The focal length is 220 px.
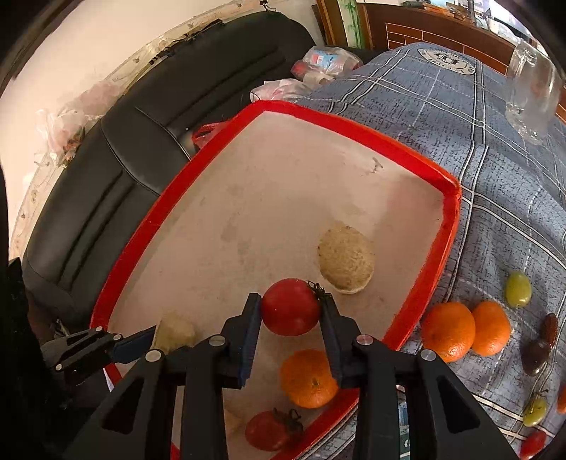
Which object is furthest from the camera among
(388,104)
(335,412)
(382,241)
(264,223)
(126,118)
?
(126,118)

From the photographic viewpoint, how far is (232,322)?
91 millimetres

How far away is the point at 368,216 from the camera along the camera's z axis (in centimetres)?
15.0

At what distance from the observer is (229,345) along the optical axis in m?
0.08

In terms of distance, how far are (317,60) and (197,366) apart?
90.5 centimetres

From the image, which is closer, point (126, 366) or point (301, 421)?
point (301, 421)

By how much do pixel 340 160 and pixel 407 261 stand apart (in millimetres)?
99

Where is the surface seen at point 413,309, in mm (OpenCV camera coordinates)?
(70, 37, 104)

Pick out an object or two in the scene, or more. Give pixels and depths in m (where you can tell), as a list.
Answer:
- round red tomato [289, 308]: 0.103 m
- blue plaid cloth [442, 117]: 0.175 m
- dark fruit [536, 355]

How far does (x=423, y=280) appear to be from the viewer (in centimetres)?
11.3

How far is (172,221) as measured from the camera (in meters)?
0.18

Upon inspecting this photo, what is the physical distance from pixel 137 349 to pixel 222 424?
0.393 ft

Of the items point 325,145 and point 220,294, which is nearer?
point 220,294

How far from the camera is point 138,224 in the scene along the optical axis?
677 millimetres

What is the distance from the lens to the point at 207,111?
0.67 meters

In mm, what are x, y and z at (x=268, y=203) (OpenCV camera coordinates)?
(-16, -32, 171)

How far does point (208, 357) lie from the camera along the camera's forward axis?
67mm

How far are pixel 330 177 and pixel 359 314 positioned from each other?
0.11m
